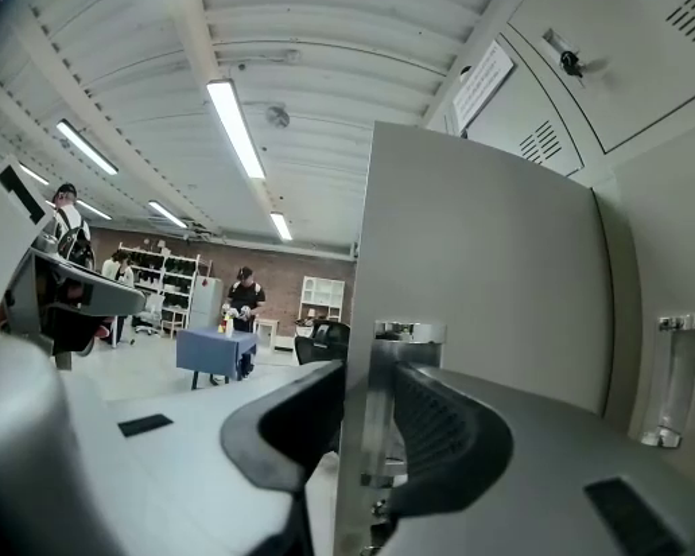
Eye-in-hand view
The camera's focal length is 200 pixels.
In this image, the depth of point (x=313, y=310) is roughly 15.7 feet.
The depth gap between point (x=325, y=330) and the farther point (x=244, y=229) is 11.2 feet.
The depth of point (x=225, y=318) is 7.3 feet.
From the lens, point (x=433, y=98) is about 3.9 feet away.
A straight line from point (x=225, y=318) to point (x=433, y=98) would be 9.9 feet long.
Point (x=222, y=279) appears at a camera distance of 15.7 feet.
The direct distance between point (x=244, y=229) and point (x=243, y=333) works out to 10.1 feet.
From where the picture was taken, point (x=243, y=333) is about 8.0 feet away.
